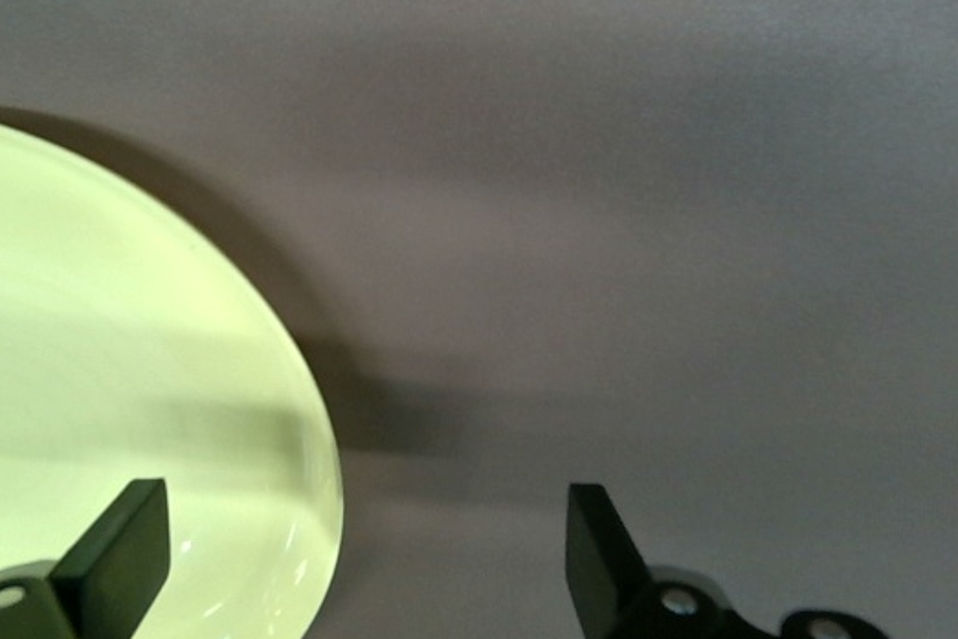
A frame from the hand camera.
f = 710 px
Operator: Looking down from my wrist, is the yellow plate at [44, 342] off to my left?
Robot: yes
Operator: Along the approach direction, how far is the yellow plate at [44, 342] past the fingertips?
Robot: Roughly 0.009 m.
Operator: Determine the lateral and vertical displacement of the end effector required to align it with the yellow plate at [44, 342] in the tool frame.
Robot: Left 0.079 m, up 0.035 m.
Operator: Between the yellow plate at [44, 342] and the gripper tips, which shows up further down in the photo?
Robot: The gripper tips.
